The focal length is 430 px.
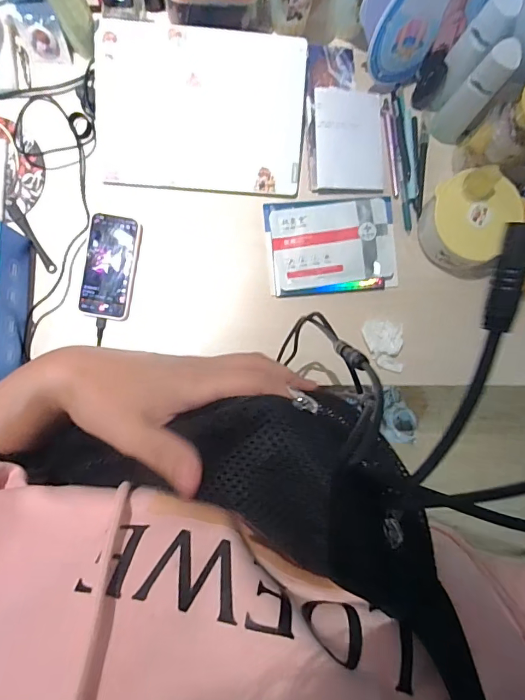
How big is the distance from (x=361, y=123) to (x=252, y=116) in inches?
6.72

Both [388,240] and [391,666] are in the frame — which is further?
[388,240]

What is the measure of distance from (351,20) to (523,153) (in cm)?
31.3

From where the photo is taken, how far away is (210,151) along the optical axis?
665 mm

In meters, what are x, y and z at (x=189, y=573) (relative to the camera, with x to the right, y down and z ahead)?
(-0.032, 0.098, 0.180)

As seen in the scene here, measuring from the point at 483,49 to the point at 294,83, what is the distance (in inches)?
9.83

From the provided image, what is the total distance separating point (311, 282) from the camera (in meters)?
0.67

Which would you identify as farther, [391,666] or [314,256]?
[314,256]

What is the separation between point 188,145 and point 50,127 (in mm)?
209

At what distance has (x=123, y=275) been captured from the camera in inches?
25.73

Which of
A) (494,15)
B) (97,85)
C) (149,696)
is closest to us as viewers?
(149,696)

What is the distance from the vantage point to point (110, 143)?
662 mm

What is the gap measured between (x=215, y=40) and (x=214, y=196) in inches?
8.10

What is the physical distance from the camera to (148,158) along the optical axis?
26.15 inches

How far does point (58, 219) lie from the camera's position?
66.0cm

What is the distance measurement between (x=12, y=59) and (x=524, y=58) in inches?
27.99

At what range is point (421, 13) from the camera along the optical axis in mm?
605

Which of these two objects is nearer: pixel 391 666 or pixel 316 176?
pixel 391 666

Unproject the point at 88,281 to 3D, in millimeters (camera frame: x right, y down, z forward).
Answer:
(-263, -100, 652)

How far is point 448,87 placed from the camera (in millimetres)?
650

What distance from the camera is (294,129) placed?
662mm

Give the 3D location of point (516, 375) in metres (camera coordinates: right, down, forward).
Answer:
(0.421, 0.047, 0.709)

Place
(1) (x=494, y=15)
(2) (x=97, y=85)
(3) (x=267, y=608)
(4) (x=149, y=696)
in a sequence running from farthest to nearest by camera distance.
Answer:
(2) (x=97, y=85) → (1) (x=494, y=15) → (3) (x=267, y=608) → (4) (x=149, y=696)
